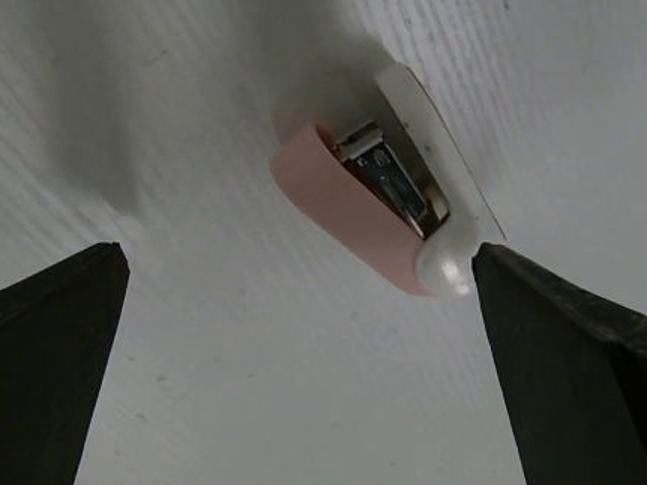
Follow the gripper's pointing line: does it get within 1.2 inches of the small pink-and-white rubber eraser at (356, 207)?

Yes

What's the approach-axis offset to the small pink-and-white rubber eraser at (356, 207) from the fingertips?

0.6 centimeters

